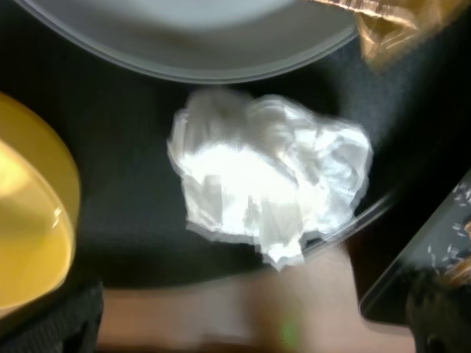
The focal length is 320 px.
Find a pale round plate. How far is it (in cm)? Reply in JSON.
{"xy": [212, 40], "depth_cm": 14.4}
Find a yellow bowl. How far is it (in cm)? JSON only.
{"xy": [8, 171], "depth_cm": 17.7}
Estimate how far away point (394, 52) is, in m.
0.123
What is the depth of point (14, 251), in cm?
18.9
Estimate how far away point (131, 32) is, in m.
0.136
